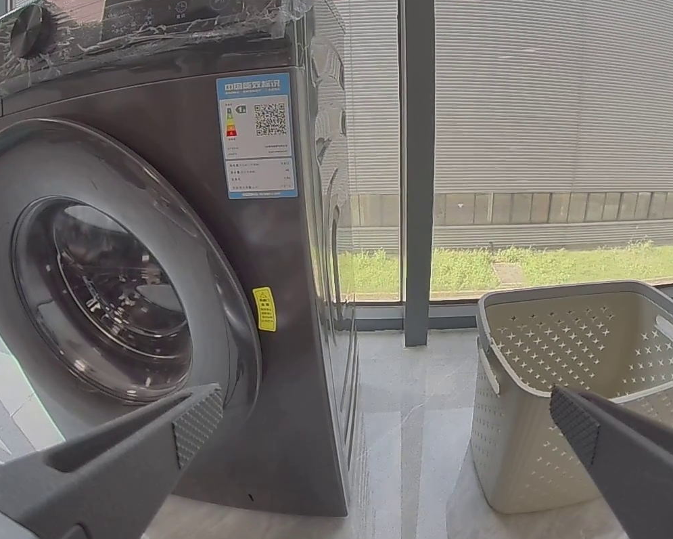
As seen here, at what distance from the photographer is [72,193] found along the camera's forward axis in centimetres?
34.5

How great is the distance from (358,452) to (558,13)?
1147 mm

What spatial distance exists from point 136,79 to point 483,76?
78.0 cm

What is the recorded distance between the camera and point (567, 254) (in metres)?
0.94

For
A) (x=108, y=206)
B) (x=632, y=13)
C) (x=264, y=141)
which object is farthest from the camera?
(x=632, y=13)

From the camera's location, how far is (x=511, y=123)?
781 mm

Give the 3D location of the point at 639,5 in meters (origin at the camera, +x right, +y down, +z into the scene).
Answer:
(0.814, -0.688, 0.564)

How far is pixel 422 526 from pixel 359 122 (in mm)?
902

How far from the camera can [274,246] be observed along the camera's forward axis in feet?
1.11

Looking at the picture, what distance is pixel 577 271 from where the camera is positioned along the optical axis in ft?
3.15

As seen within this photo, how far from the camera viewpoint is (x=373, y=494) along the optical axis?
0.63m

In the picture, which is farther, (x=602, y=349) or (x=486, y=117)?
(x=486, y=117)

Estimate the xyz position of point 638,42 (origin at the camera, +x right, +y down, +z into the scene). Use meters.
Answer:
(0.822, -0.596, 0.616)

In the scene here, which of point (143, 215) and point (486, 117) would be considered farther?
point (486, 117)

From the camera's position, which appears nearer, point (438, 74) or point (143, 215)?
point (143, 215)

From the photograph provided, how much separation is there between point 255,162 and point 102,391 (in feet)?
1.56

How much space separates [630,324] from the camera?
0.57m

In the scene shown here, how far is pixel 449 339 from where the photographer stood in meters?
1.01

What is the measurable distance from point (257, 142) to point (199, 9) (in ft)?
0.41

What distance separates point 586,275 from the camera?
0.98 metres

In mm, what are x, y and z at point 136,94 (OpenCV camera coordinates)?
(-192, -155, 282)

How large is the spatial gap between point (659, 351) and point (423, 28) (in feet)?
2.69

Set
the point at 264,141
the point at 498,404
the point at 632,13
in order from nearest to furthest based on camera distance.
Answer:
the point at 264,141
the point at 498,404
the point at 632,13
